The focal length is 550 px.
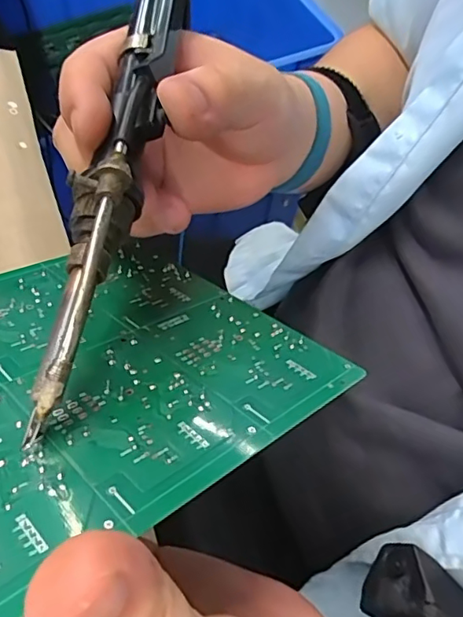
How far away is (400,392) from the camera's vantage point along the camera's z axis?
11.04 inches

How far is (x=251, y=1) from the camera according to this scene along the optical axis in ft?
3.599

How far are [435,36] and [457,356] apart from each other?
167mm

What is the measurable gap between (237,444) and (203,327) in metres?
0.060

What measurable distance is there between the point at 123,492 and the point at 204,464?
2.3 cm

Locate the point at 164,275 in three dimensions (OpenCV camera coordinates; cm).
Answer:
(-3.0, -1.5, 23.7)

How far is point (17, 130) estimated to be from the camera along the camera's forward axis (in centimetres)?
39.8

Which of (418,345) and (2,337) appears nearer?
(2,337)

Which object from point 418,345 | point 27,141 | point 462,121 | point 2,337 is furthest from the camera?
point 27,141

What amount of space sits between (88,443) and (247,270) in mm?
395

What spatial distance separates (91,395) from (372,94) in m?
0.309

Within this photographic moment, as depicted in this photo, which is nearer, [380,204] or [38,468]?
[38,468]

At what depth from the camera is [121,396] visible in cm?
16.6

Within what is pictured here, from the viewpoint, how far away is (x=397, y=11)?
0.368m

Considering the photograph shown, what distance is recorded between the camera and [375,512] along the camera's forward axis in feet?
0.975

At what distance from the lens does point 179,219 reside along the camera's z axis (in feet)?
0.710

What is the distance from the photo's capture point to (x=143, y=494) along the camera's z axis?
13.7 cm

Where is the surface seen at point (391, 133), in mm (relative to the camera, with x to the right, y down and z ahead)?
(83, -93, 288)

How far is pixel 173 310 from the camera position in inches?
8.37

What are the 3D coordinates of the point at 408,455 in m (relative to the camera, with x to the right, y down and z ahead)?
(0.085, 0.071, 0.276)

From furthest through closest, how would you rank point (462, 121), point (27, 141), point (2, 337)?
point (27, 141), point (462, 121), point (2, 337)

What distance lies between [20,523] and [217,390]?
0.070 metres
